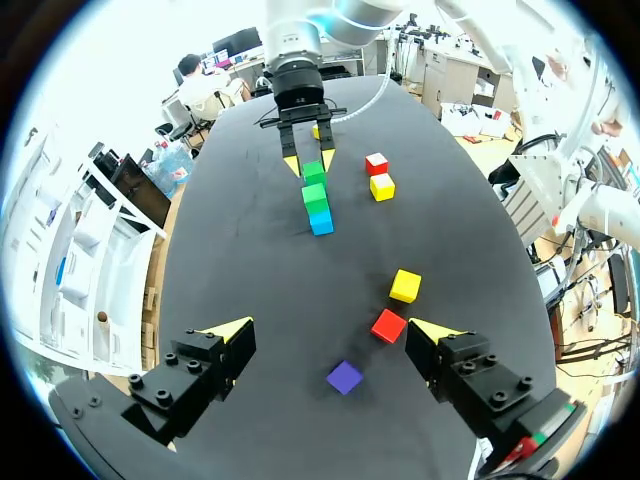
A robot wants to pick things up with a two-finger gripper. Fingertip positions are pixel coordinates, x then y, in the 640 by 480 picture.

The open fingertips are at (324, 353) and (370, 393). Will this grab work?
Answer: Yes

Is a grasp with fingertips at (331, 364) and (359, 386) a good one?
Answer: Yes

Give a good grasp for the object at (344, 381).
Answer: [[330, 361], [361, 389]]

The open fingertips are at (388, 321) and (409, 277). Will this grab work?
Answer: No

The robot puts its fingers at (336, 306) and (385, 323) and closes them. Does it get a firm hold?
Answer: No

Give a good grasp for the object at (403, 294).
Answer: [[384, 282], [421, 295]]

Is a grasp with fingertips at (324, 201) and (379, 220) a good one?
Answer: No

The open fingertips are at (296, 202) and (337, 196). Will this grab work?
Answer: Yes

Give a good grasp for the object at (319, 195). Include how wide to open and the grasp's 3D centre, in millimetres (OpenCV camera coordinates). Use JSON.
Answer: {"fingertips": [[302, 215], [336, 206]], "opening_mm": 52, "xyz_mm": [-16, -49, 306]}

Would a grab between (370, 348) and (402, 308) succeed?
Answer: Yes

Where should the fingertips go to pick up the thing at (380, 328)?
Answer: [[369, 316], [404, 338]]

